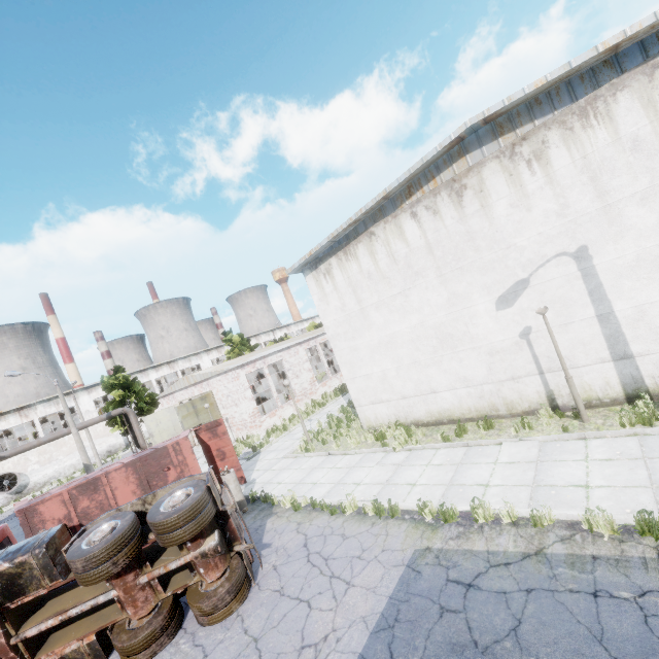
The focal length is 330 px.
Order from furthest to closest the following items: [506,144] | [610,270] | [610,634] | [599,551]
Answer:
[506,144], [610,270], [599,551], [610,634]

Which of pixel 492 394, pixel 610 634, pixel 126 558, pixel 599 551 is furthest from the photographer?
pixel 492 394

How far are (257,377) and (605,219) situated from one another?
113ft

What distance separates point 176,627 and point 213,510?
2.62m

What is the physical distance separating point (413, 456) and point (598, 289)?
7.23 metres

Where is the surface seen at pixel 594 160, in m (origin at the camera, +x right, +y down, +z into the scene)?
(6.74, -4.31, 8.38)

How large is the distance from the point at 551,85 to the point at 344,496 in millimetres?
12581

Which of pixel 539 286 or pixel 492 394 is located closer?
pixel 539 286

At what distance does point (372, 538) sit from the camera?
7.73 meters

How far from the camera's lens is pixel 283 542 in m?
8.96

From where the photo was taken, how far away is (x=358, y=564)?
705 centimetres

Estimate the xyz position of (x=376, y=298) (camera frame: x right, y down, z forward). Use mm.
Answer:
(1846, -1238, 12984)

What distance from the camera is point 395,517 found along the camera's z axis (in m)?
8.15

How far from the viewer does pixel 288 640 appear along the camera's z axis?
588 centimetres

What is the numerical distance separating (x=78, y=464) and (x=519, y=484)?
5049 centimetres

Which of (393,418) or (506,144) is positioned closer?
(506,144)

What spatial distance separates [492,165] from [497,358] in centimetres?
595

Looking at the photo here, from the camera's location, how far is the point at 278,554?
27.9ft

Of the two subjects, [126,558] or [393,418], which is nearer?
[126,558]

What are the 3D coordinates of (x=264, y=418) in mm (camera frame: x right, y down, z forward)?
(-4490, 6116, 22625)

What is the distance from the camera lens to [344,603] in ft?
20.3

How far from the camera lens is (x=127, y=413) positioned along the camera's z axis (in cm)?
2944

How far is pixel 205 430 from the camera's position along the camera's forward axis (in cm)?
1440
